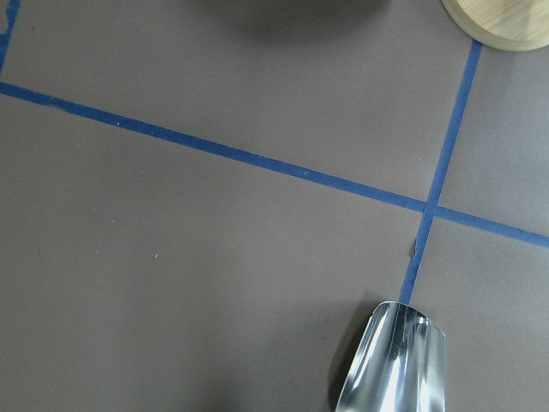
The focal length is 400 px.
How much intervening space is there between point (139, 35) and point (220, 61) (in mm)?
74

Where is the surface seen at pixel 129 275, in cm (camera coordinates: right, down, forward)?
(-12.9, 6.3, 34.9)

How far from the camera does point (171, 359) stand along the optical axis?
352 mm

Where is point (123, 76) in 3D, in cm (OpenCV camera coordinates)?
(-13.2, -11.2, 34.6)

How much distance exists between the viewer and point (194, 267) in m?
0.35

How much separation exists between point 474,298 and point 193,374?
26.5cm

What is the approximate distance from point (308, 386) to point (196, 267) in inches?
5.83

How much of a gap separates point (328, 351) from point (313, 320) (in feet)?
0.10

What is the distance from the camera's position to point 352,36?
1.166 ft

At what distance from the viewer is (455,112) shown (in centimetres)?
36.2

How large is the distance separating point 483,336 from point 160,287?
0.30 meters

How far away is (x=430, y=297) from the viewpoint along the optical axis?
0.36 metres

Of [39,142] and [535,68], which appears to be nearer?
[39,142]

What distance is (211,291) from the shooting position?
1.159ft

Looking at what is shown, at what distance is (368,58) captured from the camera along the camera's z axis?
357 millimetres

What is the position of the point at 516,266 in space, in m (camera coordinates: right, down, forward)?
(0.224, 0.057, 0.367)

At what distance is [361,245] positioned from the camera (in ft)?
1.18

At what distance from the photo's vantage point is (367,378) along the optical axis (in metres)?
0.34

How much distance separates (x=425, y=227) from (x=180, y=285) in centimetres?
22.7
